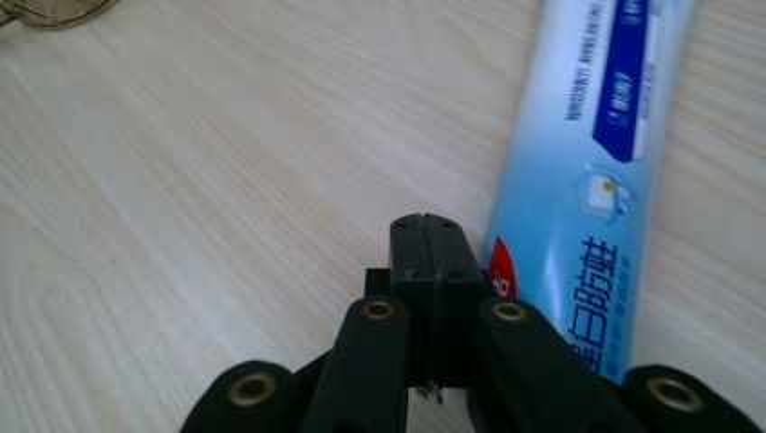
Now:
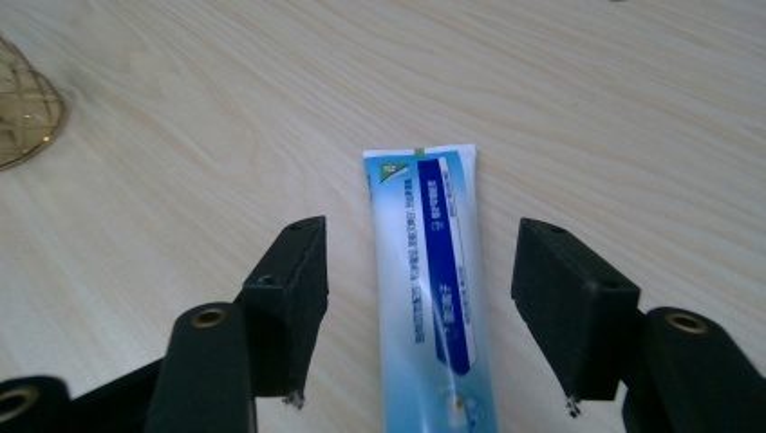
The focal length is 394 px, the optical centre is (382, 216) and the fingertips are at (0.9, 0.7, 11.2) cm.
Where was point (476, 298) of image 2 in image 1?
[661, 99]
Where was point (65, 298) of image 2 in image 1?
[152, 141]
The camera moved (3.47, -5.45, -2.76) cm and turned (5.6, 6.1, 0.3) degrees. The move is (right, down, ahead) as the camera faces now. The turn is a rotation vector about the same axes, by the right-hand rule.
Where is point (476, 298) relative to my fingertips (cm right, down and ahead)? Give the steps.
Same point in image 1: (661, 99)
Lens distortion: small
Without the rotation = (661, 99) rotated by (-5.6, -6.1, -0.3) degrees = (596, 145)
Disparity in y = 145 - 298 = -153 px
Pixels from centre = 145 - 216 = -71 px
Depth = (focal length * move down - pixels from centre * move ahead) / disparity = (394 * (-5.45) - (-71) * (-2.76)) / (-153) = (-2147.3 - 195.96) / (-153) = -2343.26 / (-153) = 15.3 cm
Right of the camera = (x - centre x) * depth / focal length = (476 - 382) * 15.3 / 394 = 3.7 cm
Down from the camera = (y - centre y) * depth / focal length = (298 - 216) * 15.3 / 394 = 3.2 cm
Offset = (right, down, depth) - fingertips = (3.7, 3.2, 15.3) - (0.9, 0.7, 11.2) = (2.8, 2.5, 4.1) cm
Would the fingertips close on that exact spot? no
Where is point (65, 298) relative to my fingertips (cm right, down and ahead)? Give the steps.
Same point in image 1: (152, 141)
Lens distortion: small
Without the rotation = (152, 141) rotated by (-5.6, -6.1, -0.3) degrees = (95, 178)
Disparity in y = 178 - 298 = -120 px
Pixels from centre = 178 - 216 = -38 px
Depth = (focal length * move down - pixels from centre * move ahead) / disparity = (394 * (-5.45) - (-38) * (-2.76)) / (-120) = (-2147.3 - 104.88) / (-120) = -2252.18 / (-120) = 18.8 cm
Right of the camera: about -15.3 cm
Down from the camera: about 4.0 cm
Offset = (right, down, depth) - fingertips = (-15.3, 4.0, 18.8) - (0.9, 0.7, 11.2) = (-16.2, 3.3, 7.6) cm
Would the fingertips close on that exact spot? no
